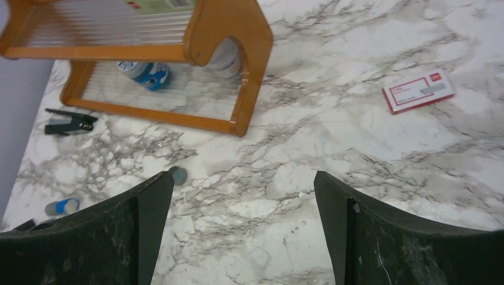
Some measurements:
The physical width of the small red-and-white box at (419, 89) comes out to 0.039 m.
The estimated depth of the small red-and-white box at (419, 89) from the camera is 0.320 m.
The distance from the camera to the stapler at (68, 122) is 0.578 m.
